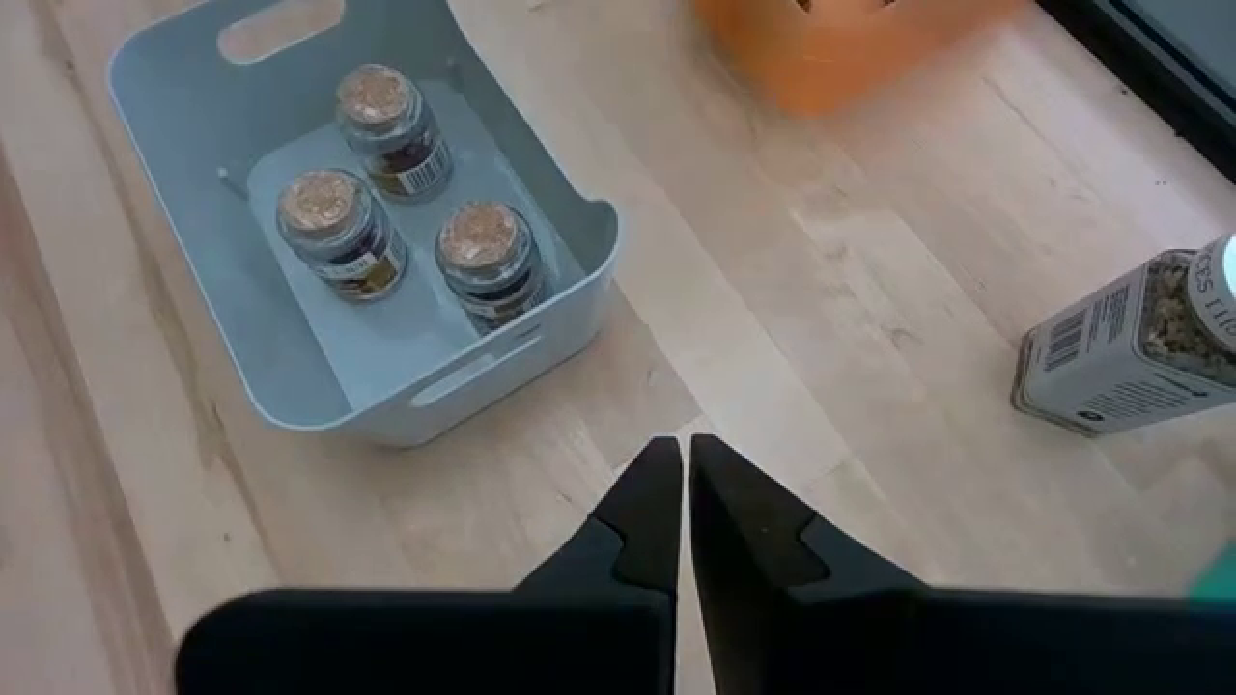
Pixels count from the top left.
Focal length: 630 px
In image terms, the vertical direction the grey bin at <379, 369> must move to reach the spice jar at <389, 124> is up.
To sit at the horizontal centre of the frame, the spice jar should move right.
